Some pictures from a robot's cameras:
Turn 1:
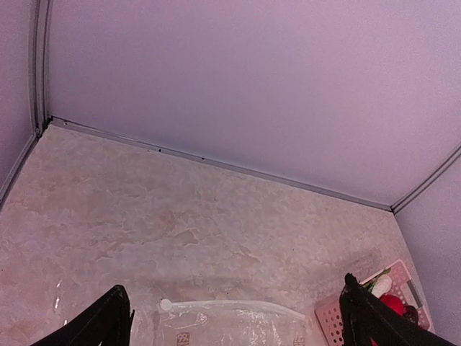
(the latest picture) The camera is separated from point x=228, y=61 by 433 mm.
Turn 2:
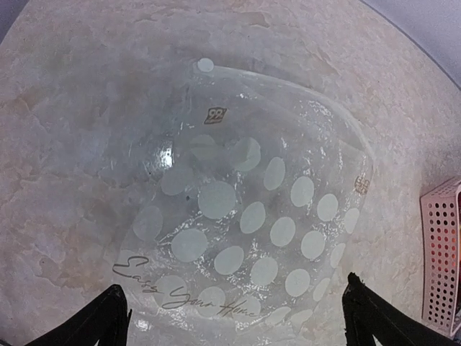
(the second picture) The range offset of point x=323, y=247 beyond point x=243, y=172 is 34 mm.
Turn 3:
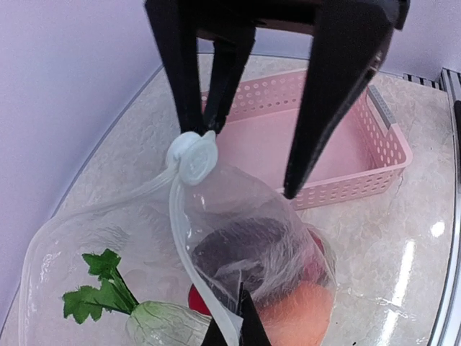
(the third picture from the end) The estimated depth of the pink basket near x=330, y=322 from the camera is 421 mm.
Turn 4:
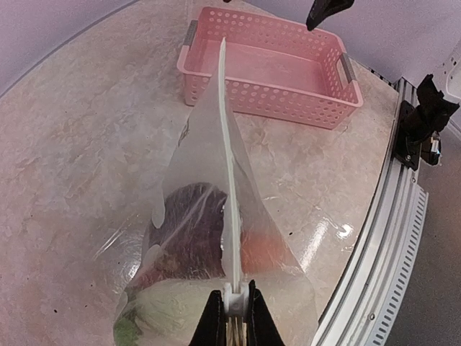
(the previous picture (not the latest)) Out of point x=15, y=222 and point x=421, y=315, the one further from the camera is point x=15, y=222.
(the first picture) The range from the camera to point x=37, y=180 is 365 mm.
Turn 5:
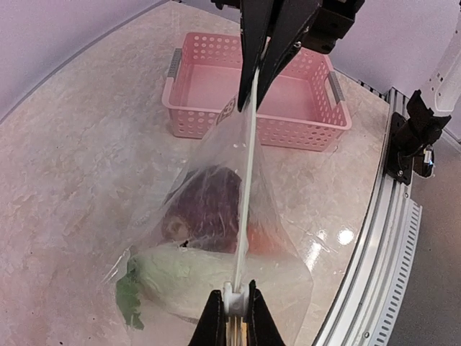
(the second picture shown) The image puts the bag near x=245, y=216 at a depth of 216 mm.
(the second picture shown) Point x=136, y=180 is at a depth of 251 mm.
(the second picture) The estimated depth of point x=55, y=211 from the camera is 224 mm.
